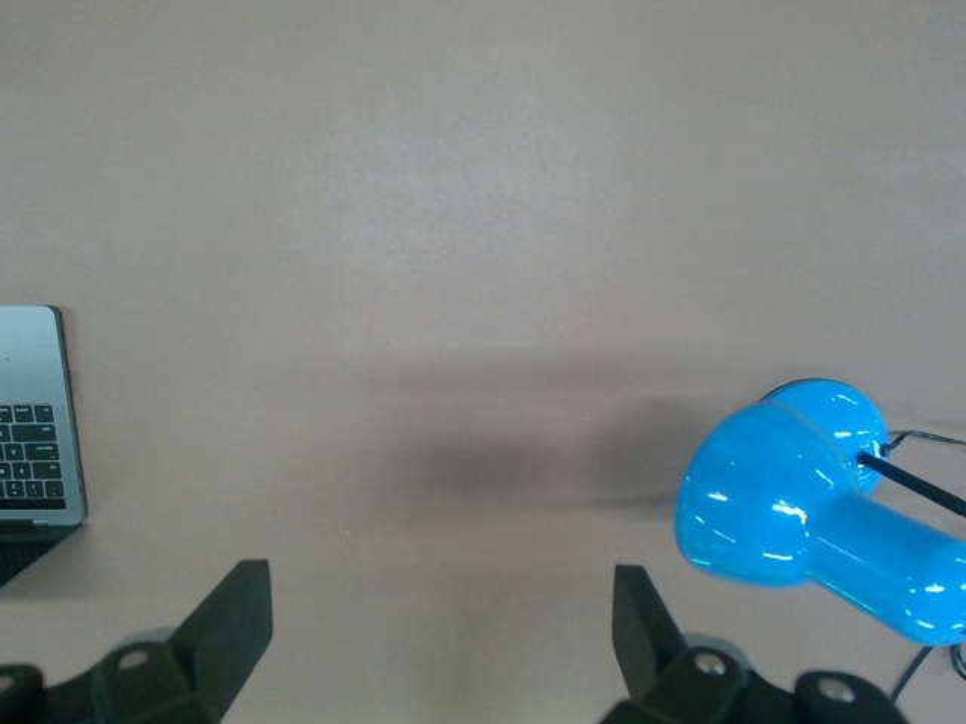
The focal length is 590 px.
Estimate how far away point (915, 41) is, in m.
0.493
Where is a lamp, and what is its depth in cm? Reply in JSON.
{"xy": [776, 512], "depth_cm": 30.8}
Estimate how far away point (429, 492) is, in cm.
56.1
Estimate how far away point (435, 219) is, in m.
0.519
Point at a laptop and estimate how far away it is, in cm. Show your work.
Location: (41, 481)
Endpoints: (43, 306), (43, 554)
Size in the image = 554 − 306 = 248 px
Real size ≈ 22.4 cm
Distance = focal length × real size ÷ size in the image = 590 × 22.4 ÷ 248 = 53.3 cm
